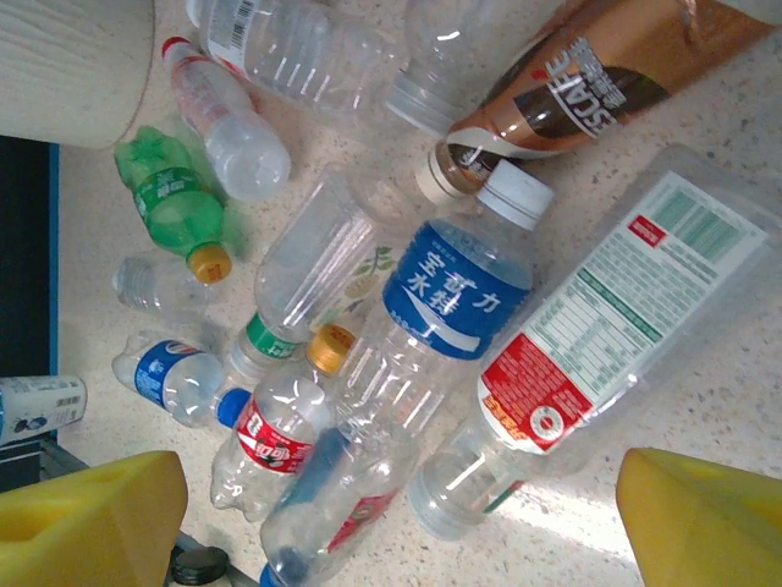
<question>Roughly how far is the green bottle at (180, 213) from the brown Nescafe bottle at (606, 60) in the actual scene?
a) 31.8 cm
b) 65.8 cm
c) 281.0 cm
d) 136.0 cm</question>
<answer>a)</answer>
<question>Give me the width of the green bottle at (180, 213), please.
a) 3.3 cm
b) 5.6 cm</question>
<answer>b)</answer>
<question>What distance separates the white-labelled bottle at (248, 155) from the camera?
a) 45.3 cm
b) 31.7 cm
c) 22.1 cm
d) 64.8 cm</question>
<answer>b)</answer>
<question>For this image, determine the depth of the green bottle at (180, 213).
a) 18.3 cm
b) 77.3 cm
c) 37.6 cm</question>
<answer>c)</answer>
